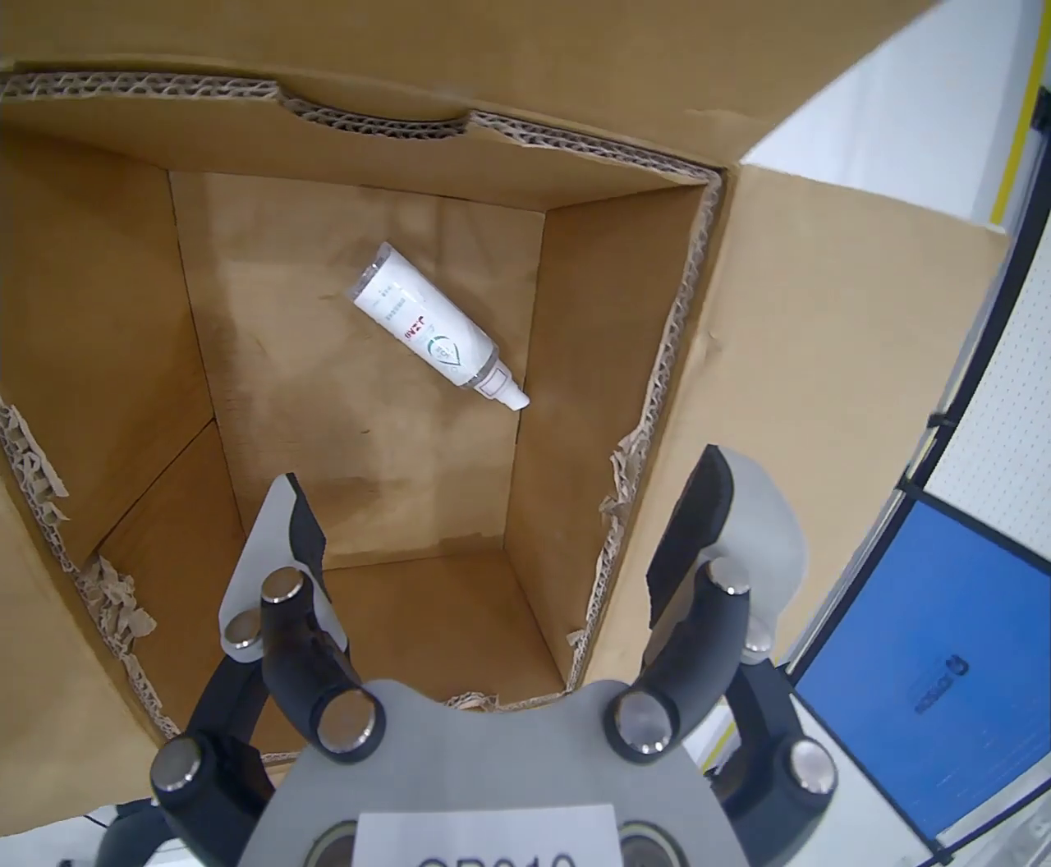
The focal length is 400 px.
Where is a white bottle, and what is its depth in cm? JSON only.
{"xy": [392, 290], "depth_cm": 22.3}
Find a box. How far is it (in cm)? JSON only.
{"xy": [614, 299], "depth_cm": 19.0}
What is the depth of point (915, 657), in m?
1.71
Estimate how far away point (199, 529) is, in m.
0.24
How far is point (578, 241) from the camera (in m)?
0.22
